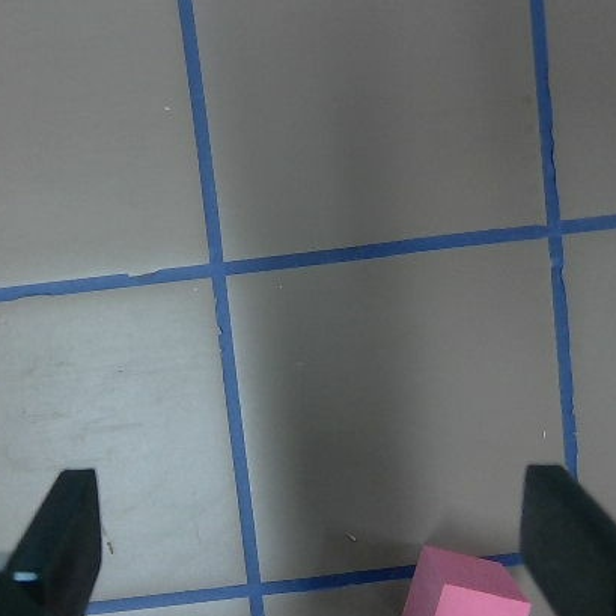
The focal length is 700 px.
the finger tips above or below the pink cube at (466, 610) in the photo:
above
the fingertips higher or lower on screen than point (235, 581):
higher
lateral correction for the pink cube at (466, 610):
right
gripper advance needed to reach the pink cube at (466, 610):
25.9 centimetres
